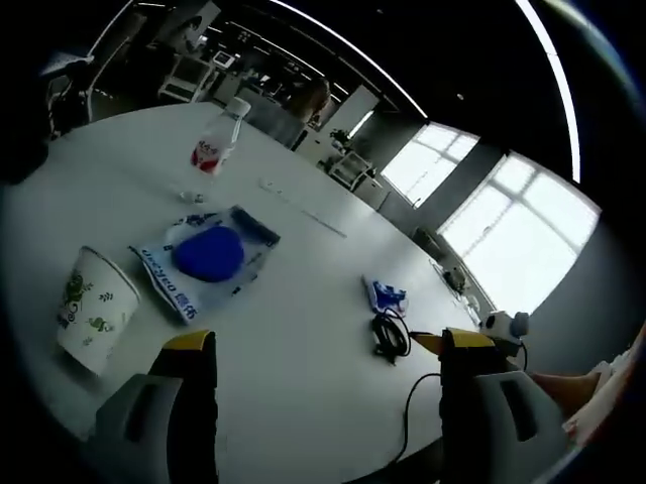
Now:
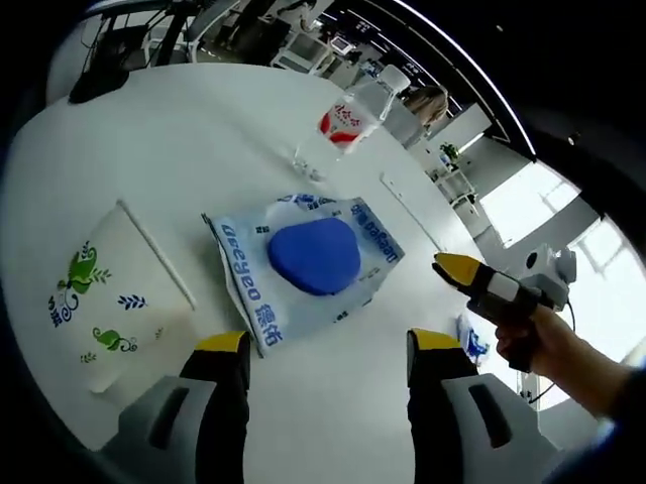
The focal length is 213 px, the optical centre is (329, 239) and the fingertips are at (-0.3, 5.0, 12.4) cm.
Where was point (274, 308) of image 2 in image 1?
[187, 295]
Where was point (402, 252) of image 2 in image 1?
[277, 236]
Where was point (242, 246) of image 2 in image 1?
[157, 261]
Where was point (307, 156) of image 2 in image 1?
[189, 185]
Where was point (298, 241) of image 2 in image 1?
[195, 249]
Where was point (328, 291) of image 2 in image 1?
[224, 277]
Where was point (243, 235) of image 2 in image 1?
[156, 254]
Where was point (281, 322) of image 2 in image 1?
[194, 302]
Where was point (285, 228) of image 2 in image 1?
[183, 242]
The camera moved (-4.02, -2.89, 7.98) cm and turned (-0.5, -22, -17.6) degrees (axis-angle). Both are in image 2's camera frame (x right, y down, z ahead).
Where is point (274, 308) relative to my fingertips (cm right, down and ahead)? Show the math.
In image 1: (187, 295)
Lens distortion: large, but it mostly cancels out here
Corrected for the turn = (187, 295) rotated by (0.5, 22, 17.6) degrees = (276, 257)
Shift in y = 257 - 308 = -51 px
Pixels from centre = 257 - 239 = 18 px
Depth = (focal length · move down - pixels from centre · move ahead) / shift = (213 · (-2.89) - 18 · 7.98) / (-51) = (-615.57 - 143.64) / (-51) = -759.21 / (-51) = 14.9 cm
Right of the camera ≈ -4.1 cm
Down from the camera ≈ 5.2 cm
From the fingertips = (right, down, depth) - fingertips = (-4.1, 5.2, 14.9) - (-0.3, 5.0, 12.4) = (-3.8, 0.2, 2.5) cm
Would the fingertips close on that exact spot? no
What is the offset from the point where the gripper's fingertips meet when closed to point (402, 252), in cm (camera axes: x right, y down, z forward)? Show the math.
In image 1: (277, 236)
Lens distortion: too large to triangulate
Estimated depth ≈ 26.1 cm
Right of the camera ≈ 9.3 cm
Down from the camera ≈ 1.7 cm
From the fingertips = (right, down, depth) - fingertips = (9.3, 1.7, 26.1) - (-0.3, 5.0, 12.4) = (9.6, -3.3, 13.7) cm
Would the fingertips close on that exact spot? no
